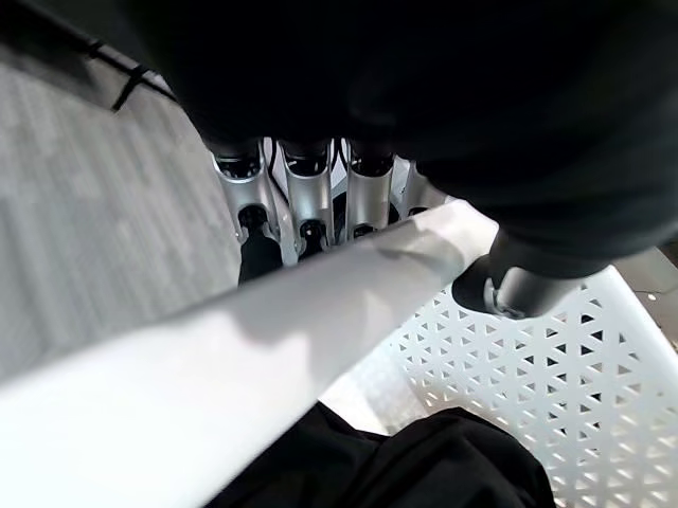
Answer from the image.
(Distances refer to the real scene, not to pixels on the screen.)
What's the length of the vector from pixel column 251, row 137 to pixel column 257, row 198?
0.040 metres
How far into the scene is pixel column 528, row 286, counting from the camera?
0.086 metres
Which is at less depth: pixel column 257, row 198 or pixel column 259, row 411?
pixel column 259, row 411
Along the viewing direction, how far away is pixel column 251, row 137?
0.085 metres
